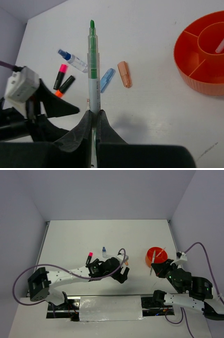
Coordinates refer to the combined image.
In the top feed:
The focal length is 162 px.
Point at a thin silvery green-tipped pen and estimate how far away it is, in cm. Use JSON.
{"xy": [93, 67], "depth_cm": 13.0}
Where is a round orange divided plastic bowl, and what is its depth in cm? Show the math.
Position in the image: (191, 77)
Edge pixels: (201, 17), (201, 93)
Span in the image = 93 - 17 = 76 px
Real span: about 15.0 cm
Distance = focal length * real span / span in the image = 162 * 15.0 / 76 = 32.0 cm
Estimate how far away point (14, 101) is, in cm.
23.7
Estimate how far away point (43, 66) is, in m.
0.723
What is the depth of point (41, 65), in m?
0.733
